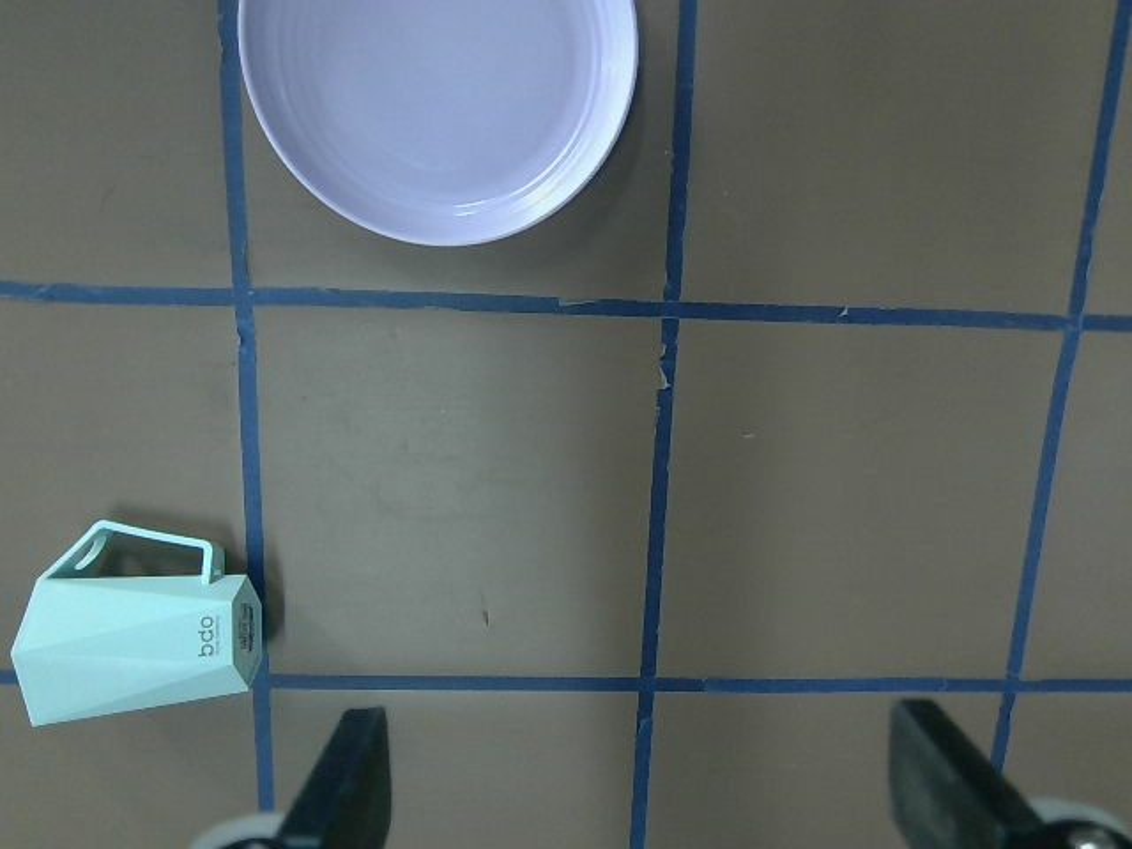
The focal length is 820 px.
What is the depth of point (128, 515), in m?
0.484
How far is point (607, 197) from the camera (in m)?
0.458
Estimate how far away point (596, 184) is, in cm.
45.6
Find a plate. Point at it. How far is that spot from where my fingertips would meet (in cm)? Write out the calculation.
Where the fingertips would meet: pixel (634, 722), depth ≈ 16.0 cm
Plate: pixel (446, 122), depth ≈ 44.2 cm
Ahead = object depth - fingertip depth = 44.2 - 16.0 = 28.2 cm
Right of the fingertips ≈ -7.9 cm
Down from the fingertips ≈ -22.2 cm
Distance = sqrt(ahead^2 + right^2 + down^2) = sqrt(28.2^2 + (-7.9)^2 + (-22.2)^2) = 36.7 cm
